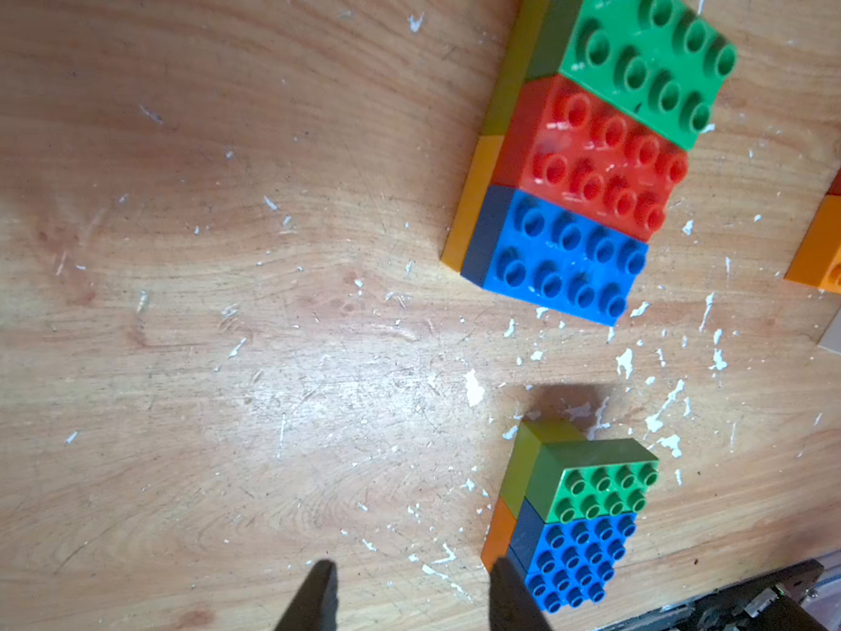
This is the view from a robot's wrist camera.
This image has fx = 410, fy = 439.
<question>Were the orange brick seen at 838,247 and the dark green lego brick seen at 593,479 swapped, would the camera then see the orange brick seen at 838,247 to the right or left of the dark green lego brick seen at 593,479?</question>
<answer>Left</answer>
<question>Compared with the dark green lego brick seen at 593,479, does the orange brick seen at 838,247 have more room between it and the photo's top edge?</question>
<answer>No</answer>
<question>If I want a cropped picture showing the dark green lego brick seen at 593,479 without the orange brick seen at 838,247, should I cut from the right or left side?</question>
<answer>Right</answer>
